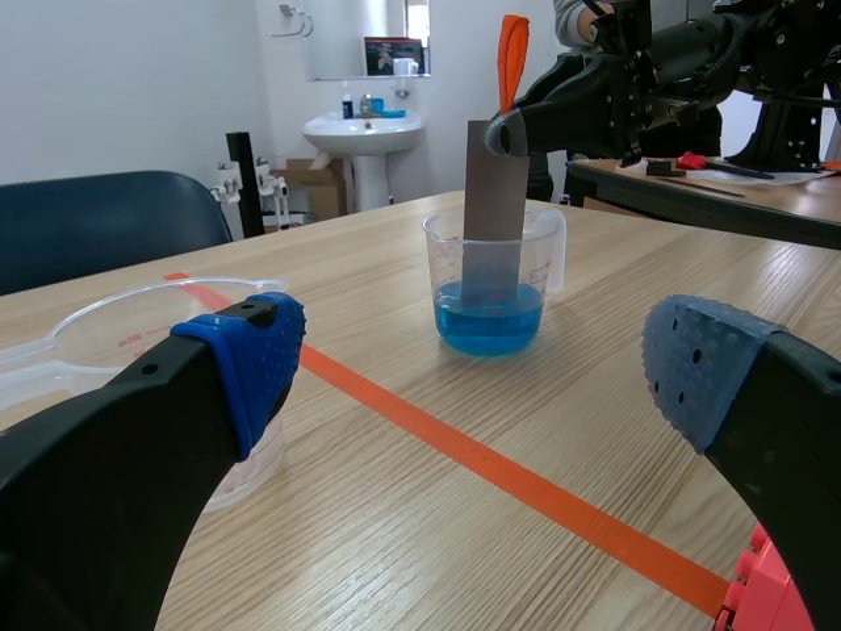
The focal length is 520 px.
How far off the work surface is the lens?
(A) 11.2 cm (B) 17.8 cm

B

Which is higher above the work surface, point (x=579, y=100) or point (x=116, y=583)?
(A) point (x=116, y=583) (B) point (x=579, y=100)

B

